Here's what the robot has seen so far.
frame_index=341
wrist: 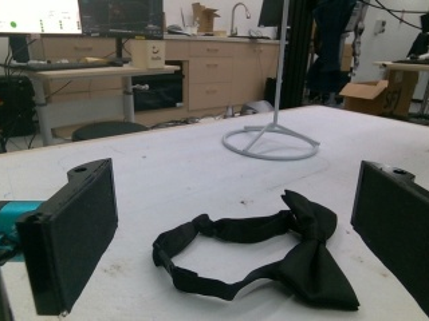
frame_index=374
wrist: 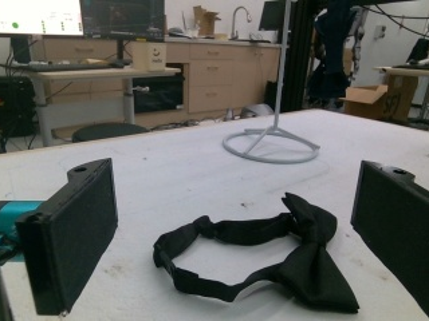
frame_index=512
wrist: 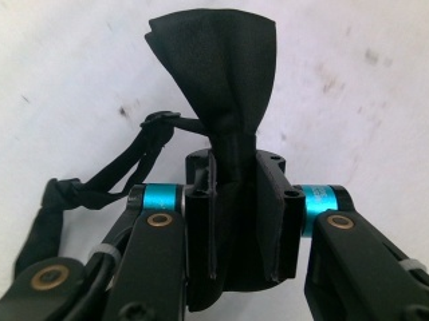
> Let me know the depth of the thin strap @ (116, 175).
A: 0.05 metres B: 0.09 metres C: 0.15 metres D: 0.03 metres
C: 0.15 metres
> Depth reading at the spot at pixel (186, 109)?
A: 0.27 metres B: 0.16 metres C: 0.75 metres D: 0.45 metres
B: 0.16 metres
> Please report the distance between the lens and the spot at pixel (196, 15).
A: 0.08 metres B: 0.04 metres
A: 0.08 metres
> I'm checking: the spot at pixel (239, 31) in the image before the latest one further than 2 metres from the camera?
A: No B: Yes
B: Yes
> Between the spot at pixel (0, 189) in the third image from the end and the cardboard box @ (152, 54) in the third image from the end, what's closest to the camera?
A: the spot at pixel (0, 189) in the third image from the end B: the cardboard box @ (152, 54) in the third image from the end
A: the spot at pixel (0, 189) in the third image from the end
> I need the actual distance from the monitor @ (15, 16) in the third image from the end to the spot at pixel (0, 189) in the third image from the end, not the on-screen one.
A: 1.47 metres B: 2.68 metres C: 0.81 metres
A: 1.47 metres
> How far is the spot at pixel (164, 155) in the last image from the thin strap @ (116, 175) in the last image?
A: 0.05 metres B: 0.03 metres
B: 0.03 metres
